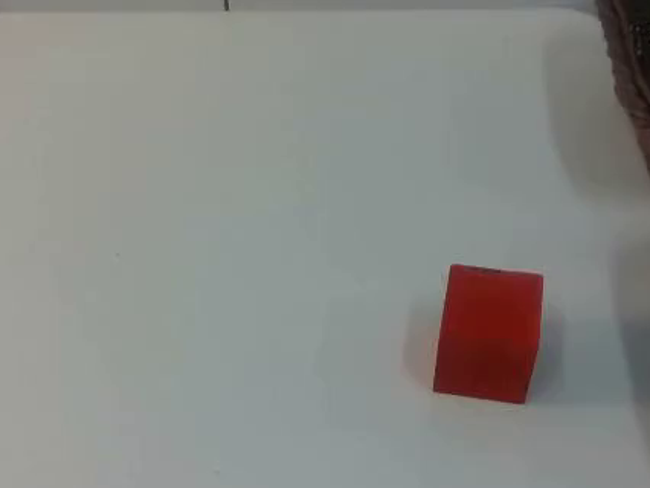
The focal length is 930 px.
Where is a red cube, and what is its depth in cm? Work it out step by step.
Pixel: (487, 333)
Edges: (480, 399), (499, 269)
Apparent size = √((499 − 480)² + (399 − 269)²) = 131 px
Real size ≈ 6.8 cm
Distance from the camera = focal length × real size ÷ apparent size = 930 × 6.8 ÷ 131 = 48.3 cm
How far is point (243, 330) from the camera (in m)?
0.526
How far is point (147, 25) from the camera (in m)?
0.731
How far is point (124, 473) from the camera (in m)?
0.466
